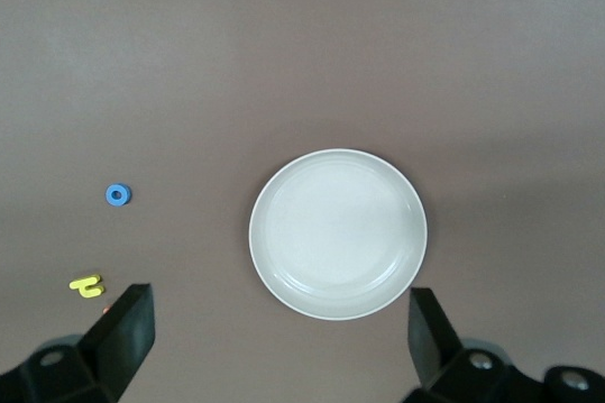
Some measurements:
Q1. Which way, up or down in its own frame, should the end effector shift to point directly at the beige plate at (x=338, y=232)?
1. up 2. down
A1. 2

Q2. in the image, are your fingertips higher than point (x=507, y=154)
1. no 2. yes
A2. 1

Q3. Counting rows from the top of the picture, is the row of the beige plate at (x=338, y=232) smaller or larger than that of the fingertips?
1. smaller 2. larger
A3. 1

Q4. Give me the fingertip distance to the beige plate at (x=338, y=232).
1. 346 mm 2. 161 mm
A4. 1

